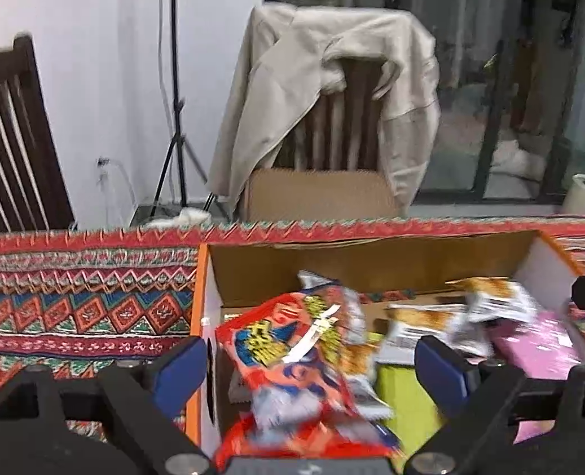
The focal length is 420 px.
1. Which object has the greater depth, the red snack bag at (298, 360) or the bench at (5, 303)?
bench
2. Which object has the greater depth, the spot at (414, 385) or the open cardboard box at (372, 267)?
open cardboard box at (372, 267)
3. Which object has the greater depth, the spot at (35, 385) or the spot at (225, 135)?
spot at (225, 135)
4. Which object has the greater depth, the spot at (267, 78) or the spot at (282, 258)?
spot at (267, 78)
5. Please determine how far apart the red snack bag at (298, 360) and the bench at (5, 303) are. Answer in cm.
31.8
